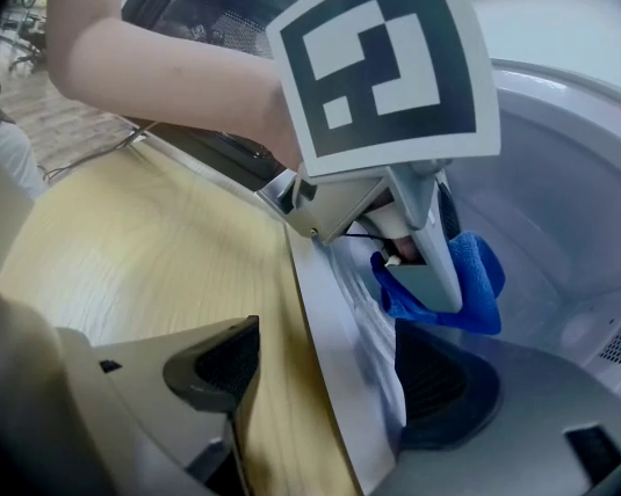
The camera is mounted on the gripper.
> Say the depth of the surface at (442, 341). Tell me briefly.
From where the picture was taken, the surface at (442, 341) is about 4.2 cm away.
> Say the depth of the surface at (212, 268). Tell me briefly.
From where the picture was taken, the surface at (212, 268) is about 12.7 cm away.
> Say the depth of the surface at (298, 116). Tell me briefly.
From where the picture was taken, the surface at (298, 116) is about 6.6 cm away.
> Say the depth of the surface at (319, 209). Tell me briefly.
From where the picture was taken, the surface at (319, 209) is about 9.6 cm away.
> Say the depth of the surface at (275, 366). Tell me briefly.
From where the picture was taken, the surface at (275, 366) is about 10.3 cm away.
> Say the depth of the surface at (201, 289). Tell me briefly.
From where the picture was taken, the surface at (201, 289) is about 11.0 cm away.
